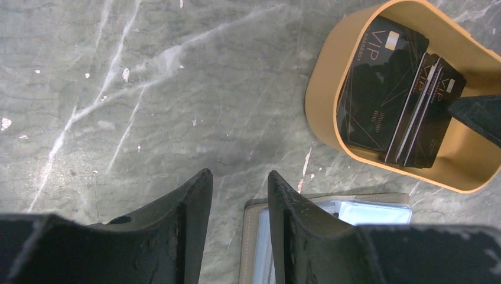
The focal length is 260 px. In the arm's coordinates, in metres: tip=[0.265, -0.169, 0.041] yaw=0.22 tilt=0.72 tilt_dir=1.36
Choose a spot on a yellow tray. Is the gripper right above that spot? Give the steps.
Yellow tray: pixel (465, 168)
Going straight down, the gripper lands at: (224, 156)
Error right in the picture: about 0.214 m
Error up in the picture: about -0.021 m
Picture right, in the arm's axes = (cos(yaw), sin(yaw)) = (cos(0.22), sin(0.22)) = (0.976, 0.218)
Picture up, in the arm's axes = (-sin(yaw), cos(yaw)) = (-0.218, 0.976)
Move = error right * picture right + error up * picture up = 0.214 * (0.976, 0.218) + (-0.021) * (-0.218, 0.976) = (0.213, 0.026) m
New position = tip + move = (0.265, -0.169) + (0.213, 0.026) = (0.478, -0.143) m
Length of the move = sqrt(0.213^2 + 0.026^2) = 0.215 m
Lined up (within 0.02 m)? 0.215 >= 0.02, so no
